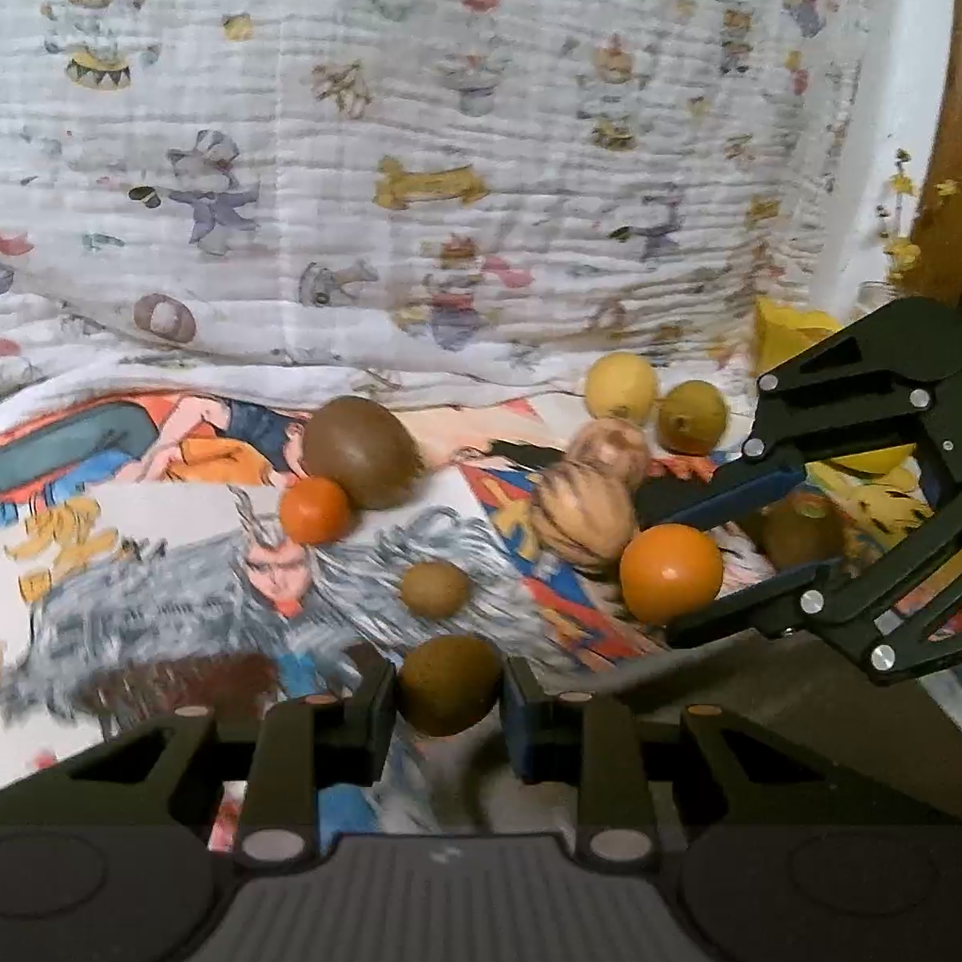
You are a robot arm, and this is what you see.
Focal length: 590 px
Looking at the frame, which way is the printed cloth at pixel (x=417, y=189) from the brown round fruit at pixel (x=359, y=446), up or down? up
The gripper's maximum opening is 4.5 inches. Is the brown round fruit at pixel (x=359, y=446) too wide to go between the fingers? no
